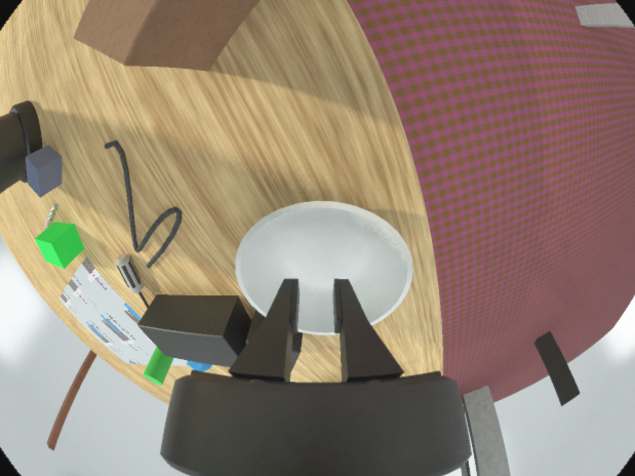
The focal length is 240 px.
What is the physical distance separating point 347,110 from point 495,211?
0.986m

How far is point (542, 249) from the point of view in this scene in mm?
856

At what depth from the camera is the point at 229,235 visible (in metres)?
0.149

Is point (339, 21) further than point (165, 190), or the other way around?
point (165, 190)

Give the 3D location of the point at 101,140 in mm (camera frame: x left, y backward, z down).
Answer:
(157, -110, -71)

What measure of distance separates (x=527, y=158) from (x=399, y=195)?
3.209ft

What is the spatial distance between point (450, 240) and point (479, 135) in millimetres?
434

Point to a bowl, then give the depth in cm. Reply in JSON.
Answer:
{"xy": [323, 259], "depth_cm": 14.9}

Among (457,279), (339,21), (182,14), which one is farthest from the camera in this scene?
(457,279)

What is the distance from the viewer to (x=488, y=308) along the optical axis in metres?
1.099

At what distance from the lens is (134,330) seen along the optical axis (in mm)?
249

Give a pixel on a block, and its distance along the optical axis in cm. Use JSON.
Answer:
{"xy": [60, 243], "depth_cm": 13.4}

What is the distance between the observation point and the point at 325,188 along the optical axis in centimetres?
12.8

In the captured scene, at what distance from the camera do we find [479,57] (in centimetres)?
48.0

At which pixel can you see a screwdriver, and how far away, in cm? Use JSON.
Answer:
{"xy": [130, 275], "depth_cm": 16.4}

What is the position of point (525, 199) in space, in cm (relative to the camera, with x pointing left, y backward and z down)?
(-89.2, -72.9, -16.6)

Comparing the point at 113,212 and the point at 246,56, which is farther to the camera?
the point at 113,212

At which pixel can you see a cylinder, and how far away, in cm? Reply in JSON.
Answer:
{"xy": [158, 367], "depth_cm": 19.6}

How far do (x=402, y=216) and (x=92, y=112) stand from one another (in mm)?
229

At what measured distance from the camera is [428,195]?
77.1 centimetres

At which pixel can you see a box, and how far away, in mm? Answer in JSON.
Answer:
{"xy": [198, 327], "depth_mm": 153}

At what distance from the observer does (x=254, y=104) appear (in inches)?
4.09
